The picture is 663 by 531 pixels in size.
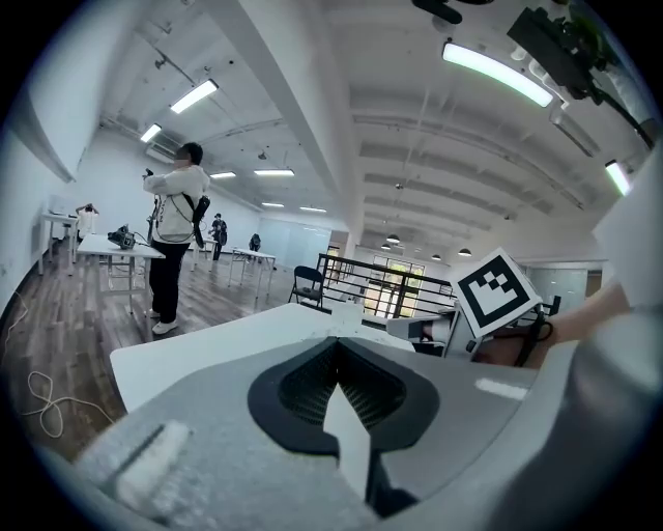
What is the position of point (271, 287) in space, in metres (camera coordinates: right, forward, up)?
(-1.407, 3.393, -0.581)

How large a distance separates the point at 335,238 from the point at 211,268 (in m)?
3.842

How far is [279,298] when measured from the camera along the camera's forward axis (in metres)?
2.876

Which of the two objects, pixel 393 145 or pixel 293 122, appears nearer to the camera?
pixel 293 122

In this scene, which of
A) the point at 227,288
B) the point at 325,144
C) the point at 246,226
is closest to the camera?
the point at 325,144

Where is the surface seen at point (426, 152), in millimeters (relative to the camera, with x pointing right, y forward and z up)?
(1969, 2650, 2333)

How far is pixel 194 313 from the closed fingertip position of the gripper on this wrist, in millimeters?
2224

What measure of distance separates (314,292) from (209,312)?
1433mm

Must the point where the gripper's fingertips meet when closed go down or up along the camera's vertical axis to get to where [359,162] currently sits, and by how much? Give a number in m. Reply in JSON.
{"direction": "up", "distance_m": 2.627}

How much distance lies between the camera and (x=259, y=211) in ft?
17.040

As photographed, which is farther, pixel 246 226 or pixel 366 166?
pixel 246 226

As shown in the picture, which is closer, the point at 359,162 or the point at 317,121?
the point at 317,121

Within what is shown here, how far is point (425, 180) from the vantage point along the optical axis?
3805mm

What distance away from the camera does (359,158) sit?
3440mm

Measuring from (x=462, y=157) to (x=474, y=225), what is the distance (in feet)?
11.075

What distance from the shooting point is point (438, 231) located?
519.8 cm

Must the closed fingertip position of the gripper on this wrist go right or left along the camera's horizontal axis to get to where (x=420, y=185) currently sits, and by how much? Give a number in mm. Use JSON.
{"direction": "right", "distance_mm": 2532}

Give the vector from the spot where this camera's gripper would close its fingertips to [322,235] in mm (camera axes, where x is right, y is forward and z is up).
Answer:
(-391, 5193, 959)

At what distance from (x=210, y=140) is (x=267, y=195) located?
8.530 feet

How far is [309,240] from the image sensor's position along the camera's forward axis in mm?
5269

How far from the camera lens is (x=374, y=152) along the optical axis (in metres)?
3.046

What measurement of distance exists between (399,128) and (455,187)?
111.05 inches

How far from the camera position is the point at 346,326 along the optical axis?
13.27 inches

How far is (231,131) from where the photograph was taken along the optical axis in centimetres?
256.5

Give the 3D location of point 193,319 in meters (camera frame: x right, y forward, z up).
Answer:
(-1.567, 1.338, -0.644)

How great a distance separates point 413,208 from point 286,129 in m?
4.700

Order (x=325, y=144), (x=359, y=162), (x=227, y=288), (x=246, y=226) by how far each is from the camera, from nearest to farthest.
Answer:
(x=325, y=144) < (x=227, y=288) < (x=359, y=162) < (x=246, y=226)
